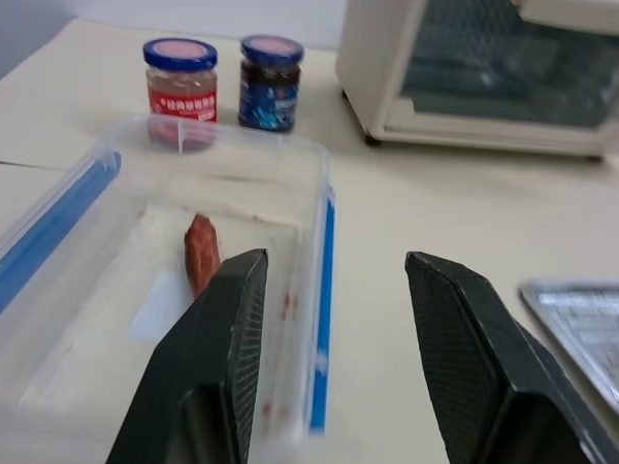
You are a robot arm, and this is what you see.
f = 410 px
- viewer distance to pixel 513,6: 13 inches
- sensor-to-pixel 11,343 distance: 7 inches
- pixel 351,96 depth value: 18 inches
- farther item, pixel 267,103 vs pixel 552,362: Pixel 267,103
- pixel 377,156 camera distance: 15 inches
